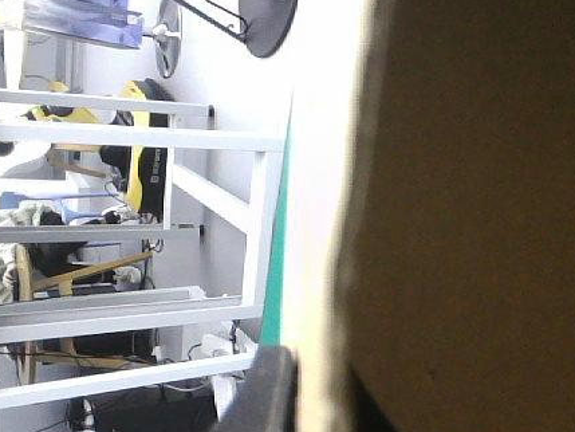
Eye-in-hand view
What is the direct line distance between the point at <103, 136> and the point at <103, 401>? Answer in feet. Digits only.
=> 4.1
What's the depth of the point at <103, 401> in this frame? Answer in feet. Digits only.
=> 9.8
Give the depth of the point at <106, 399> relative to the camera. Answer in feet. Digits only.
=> 9.8
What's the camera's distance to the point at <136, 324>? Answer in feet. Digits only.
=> 8.9
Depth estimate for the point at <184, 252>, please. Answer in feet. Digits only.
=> 15.2
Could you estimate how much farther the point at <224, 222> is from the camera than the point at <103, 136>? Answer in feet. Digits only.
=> 5.1
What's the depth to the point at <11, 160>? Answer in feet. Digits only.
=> 17.3
